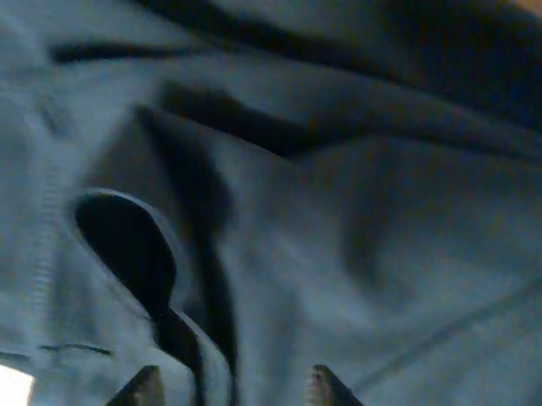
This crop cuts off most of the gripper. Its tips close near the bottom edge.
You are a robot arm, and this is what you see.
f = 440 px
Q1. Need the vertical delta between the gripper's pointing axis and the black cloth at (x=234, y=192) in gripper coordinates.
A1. 2.6 centimetres up

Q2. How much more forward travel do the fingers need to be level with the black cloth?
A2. around 6.5 centimetres

